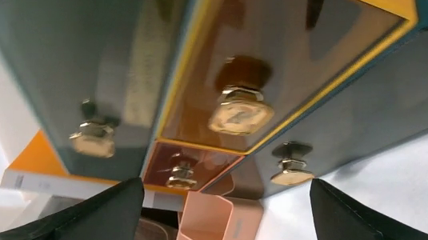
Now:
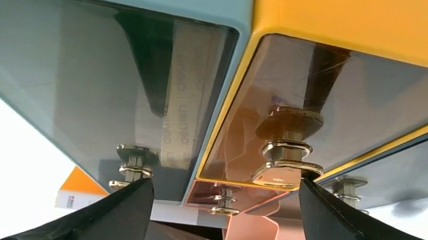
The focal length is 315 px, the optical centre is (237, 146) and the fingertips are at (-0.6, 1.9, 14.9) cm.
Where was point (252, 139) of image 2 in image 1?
[211, 87]
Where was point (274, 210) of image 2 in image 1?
[229, 189]
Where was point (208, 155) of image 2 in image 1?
[170, 109]
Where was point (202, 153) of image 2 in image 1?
[164, 106]
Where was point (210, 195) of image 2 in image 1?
[169, 168]
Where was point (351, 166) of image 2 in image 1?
[296, 118]
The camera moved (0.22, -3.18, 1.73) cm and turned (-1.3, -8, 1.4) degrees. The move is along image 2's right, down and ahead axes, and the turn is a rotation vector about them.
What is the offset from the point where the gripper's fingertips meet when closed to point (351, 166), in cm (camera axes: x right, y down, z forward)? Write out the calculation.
Same point in image 1: (296, 118)
Lens distortion: small
Without the rotation = (296, 118) rotated by (1.3, 8, -1.4) degrees = (342, 108)
Parallax in y = 108 − 166 = -58 px
Pixels from centre = 108 − 146 = -38 px
Depth = (focal length × move down − pixels from centre × move ahead) / parallax = (315 × (-3.18) − (-38) × 1.73) / (-58) = (-1001.7 − (-65.74)) / (-58) = -935.96 / (-58) = 16.1 cm
Right of the camera = (x − centre x) × depth / focal length = (351 − 237) × 16.1 / 315 = 5.8 cm
Down from the camera = (y − centre y) × depth / focal length = (166 − 146) × 16.1 / 315 = 1.0 cm
Offset = (right, down, depth) − fingertips = (5.8, 1.0, 16.1) − (-0.6, 1.9, 14.9) = (6.4, -0.9, 1.2) cm
Between the fingers? no
